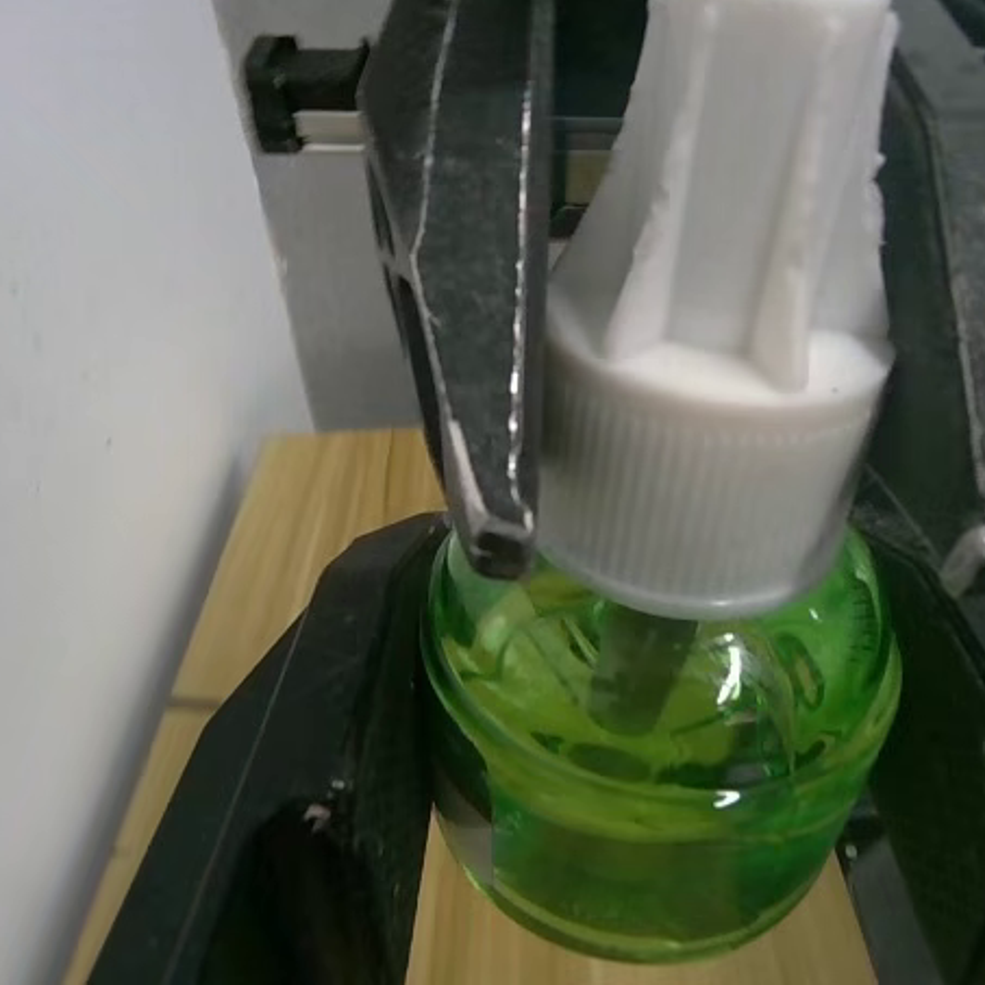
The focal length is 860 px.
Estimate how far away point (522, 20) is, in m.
0.069
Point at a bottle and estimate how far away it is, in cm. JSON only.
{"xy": [664, 707], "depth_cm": 6.4}
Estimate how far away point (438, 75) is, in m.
0.065
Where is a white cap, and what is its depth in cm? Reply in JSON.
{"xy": [718, 348], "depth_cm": 5.4}
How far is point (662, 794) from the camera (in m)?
0.064
